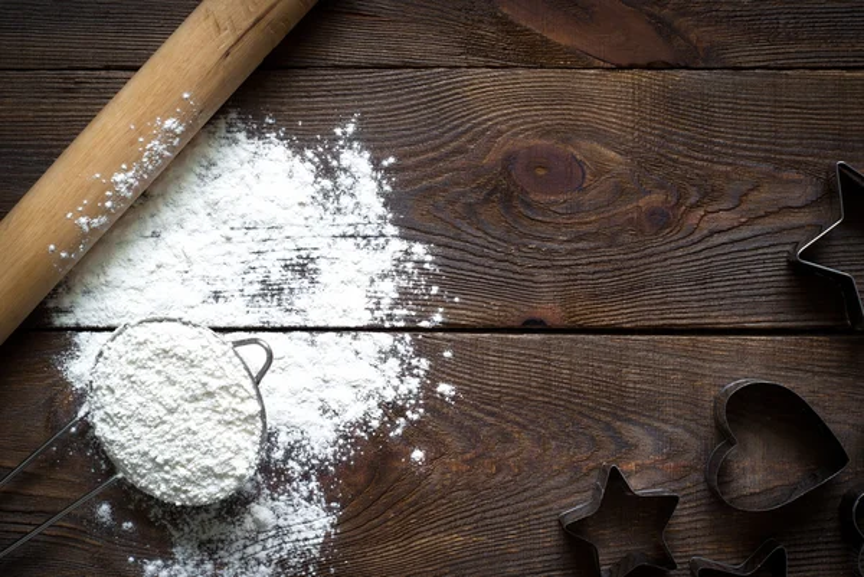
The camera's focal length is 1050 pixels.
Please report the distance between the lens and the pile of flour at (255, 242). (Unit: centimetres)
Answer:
60.3 centimetres
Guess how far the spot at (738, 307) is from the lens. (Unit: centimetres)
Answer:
61.0 centimetres
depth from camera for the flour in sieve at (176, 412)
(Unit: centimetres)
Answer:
55.5 centimetres
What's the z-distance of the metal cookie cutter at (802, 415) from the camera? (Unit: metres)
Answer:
0.609 metres
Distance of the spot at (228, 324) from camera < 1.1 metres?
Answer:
yep
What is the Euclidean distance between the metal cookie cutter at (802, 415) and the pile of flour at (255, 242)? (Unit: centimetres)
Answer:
33.1 centimetres
